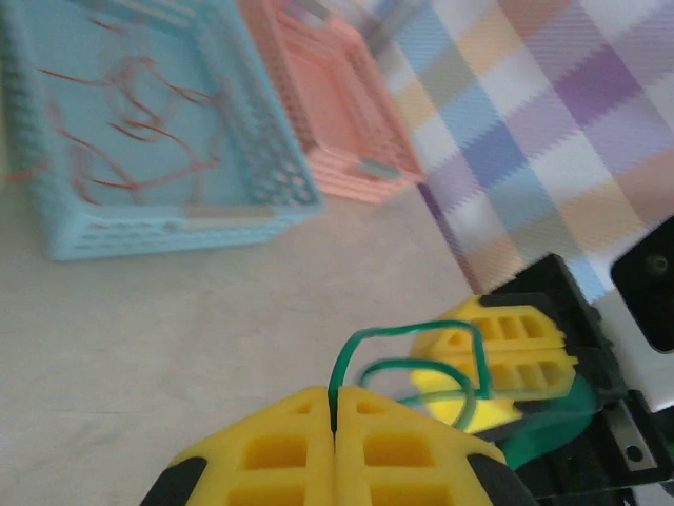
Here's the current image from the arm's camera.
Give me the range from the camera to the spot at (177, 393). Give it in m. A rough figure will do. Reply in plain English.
Its depth is about 0.29 m.
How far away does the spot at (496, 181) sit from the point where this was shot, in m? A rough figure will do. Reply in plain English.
It's 0.72 m away.
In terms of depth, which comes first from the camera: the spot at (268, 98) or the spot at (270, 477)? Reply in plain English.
The spot at (270, 477) sits closer.
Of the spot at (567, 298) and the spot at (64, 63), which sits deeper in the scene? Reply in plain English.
That would be the spot at (64, 63).
